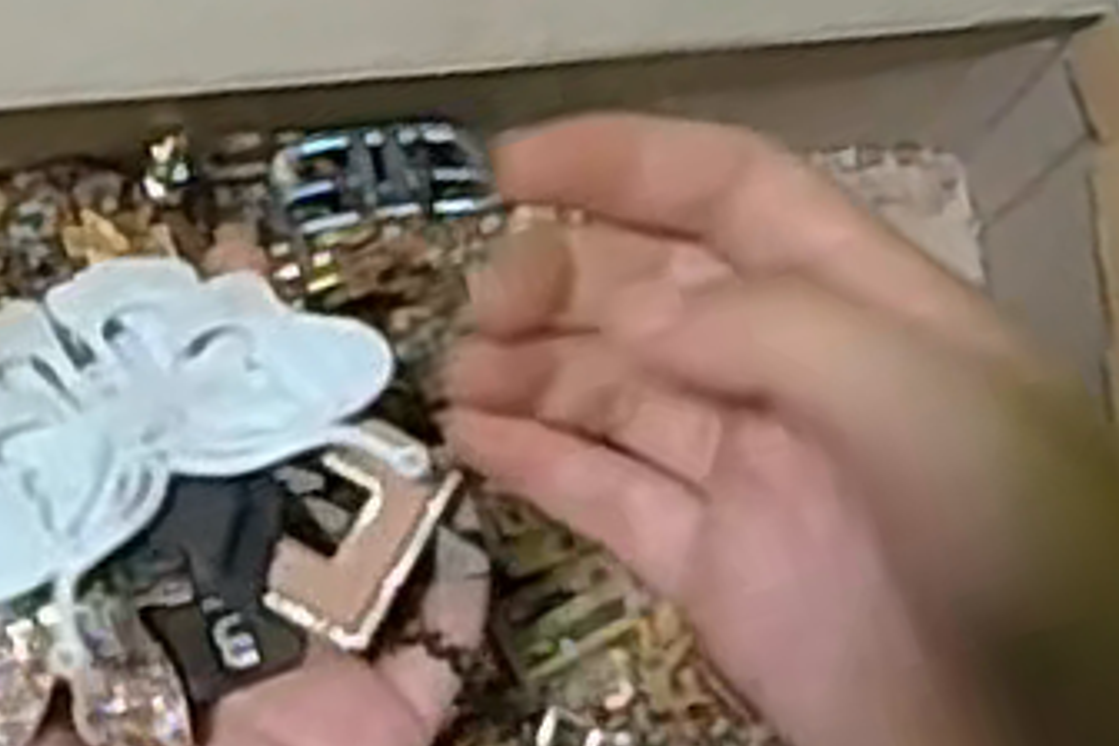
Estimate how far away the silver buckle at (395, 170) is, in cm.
50.9
